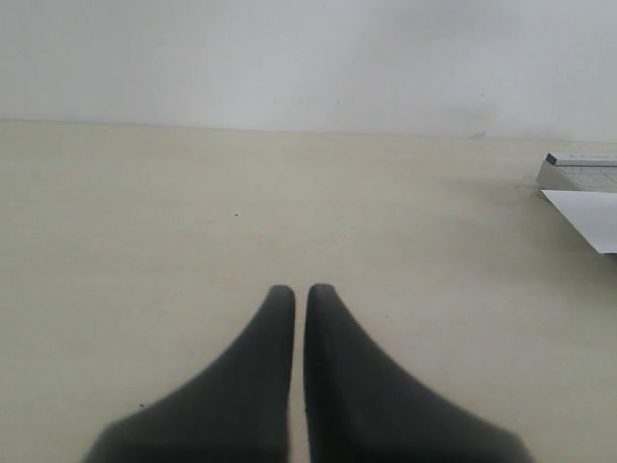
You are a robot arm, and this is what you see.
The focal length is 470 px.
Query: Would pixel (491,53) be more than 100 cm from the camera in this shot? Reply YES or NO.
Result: NO
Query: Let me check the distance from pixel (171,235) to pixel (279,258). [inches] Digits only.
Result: 4.3
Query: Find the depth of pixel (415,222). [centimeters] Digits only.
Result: 51.5
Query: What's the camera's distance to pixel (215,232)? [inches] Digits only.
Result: 18.5
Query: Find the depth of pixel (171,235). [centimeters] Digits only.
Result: 46.1
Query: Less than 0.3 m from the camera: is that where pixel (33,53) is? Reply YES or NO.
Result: NO
